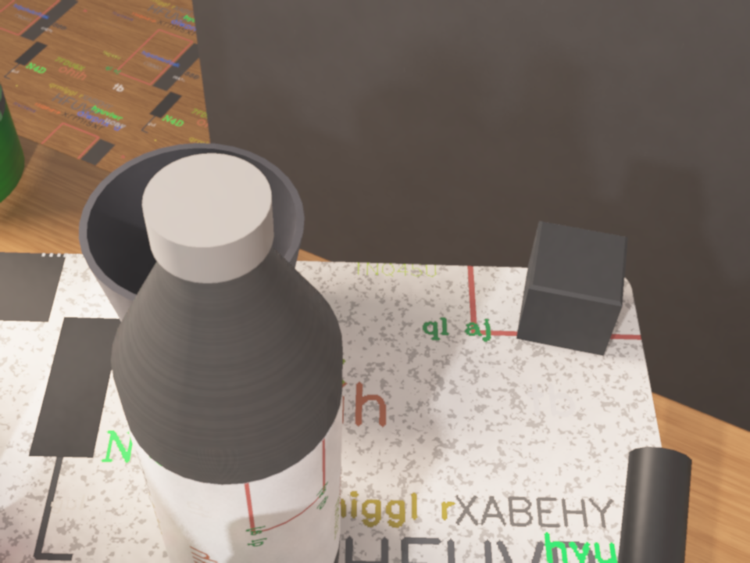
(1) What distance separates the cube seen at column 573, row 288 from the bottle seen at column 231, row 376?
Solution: 21.4 cm
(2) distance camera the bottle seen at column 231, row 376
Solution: 25.3 cm
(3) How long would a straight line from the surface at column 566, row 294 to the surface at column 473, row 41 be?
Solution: 40.1 cm
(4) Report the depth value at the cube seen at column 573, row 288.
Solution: 42.8 cm
